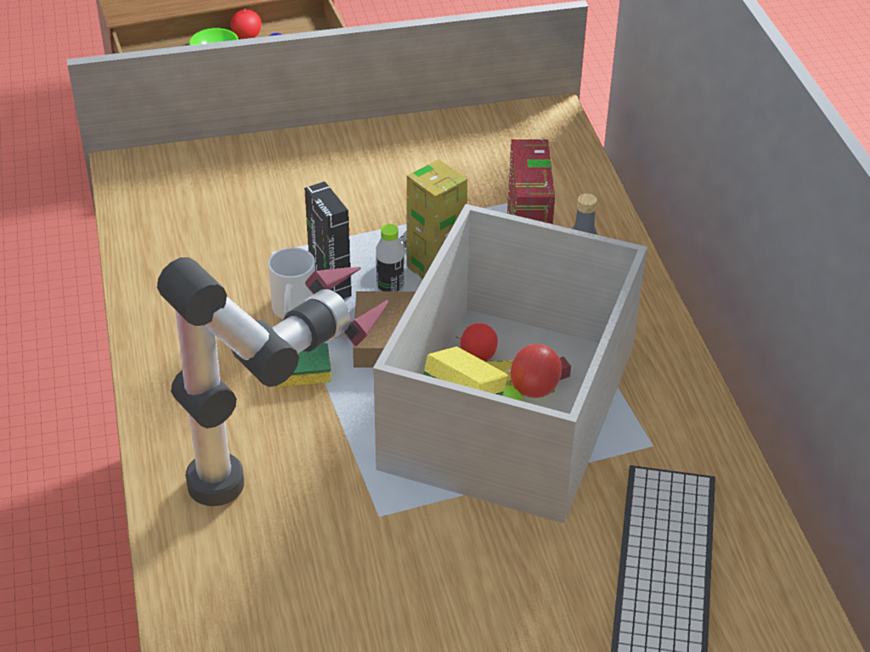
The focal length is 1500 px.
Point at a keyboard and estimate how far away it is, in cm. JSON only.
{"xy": [664, 563], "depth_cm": 214.6}
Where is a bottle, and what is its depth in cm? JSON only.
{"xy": [389, 260], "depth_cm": 251.4}
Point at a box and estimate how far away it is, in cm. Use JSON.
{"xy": [328, 233], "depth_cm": 245.8}
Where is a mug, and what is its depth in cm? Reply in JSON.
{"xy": [290, 278], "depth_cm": 246.8}
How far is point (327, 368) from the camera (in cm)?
240.6
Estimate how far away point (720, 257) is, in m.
2.601
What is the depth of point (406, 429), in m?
2.204
